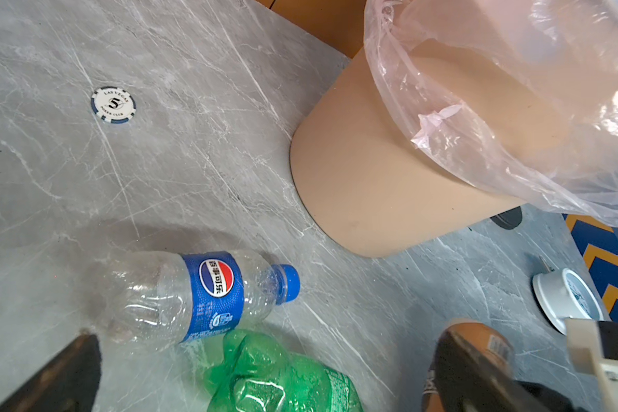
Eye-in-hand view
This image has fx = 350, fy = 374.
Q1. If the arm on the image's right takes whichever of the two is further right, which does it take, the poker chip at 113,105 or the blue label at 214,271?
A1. the blue label

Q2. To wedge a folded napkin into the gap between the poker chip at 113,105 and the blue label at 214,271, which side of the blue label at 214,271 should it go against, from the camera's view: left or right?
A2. left

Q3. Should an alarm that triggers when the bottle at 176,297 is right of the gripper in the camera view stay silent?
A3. yes

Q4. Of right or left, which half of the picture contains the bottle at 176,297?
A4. left

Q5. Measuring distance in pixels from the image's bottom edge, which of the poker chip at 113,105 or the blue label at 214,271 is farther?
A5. the poker chip

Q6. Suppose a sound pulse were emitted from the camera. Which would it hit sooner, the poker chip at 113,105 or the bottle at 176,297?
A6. the bottle

